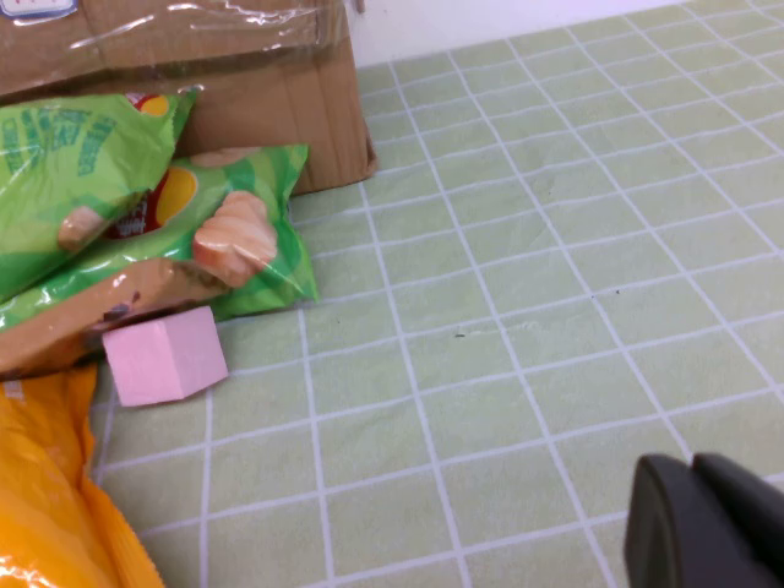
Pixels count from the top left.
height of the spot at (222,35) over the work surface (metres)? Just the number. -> 0.115
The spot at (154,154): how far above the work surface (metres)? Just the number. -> 0.086
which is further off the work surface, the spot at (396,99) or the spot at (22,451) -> spot at (22,451)
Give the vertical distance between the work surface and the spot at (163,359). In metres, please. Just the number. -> 0.036
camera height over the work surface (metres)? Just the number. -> 0.260
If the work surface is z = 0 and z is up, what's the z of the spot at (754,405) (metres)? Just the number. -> 0.000
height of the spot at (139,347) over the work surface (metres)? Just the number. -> 0.040
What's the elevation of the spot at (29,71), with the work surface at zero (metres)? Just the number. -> 0.113
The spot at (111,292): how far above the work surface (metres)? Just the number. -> 0.074
